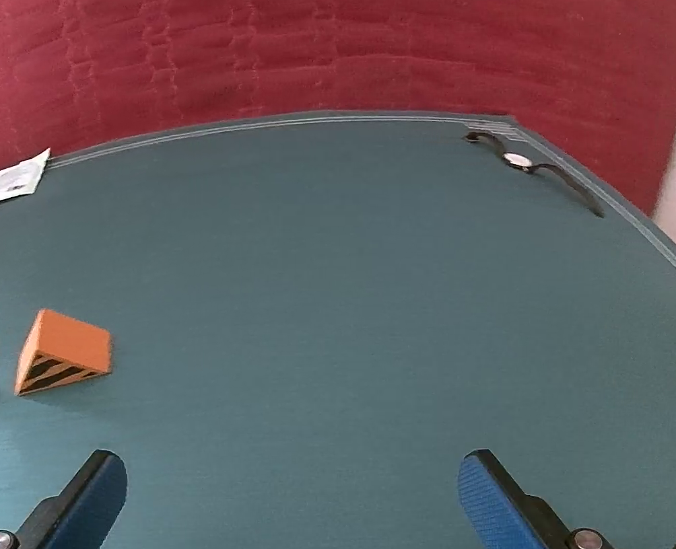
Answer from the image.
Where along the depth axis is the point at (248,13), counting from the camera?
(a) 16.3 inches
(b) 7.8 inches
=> a
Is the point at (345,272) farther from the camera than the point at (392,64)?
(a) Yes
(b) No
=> b
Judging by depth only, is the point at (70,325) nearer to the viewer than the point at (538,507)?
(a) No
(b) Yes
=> a
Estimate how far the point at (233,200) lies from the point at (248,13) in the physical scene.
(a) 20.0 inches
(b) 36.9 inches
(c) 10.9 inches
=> c
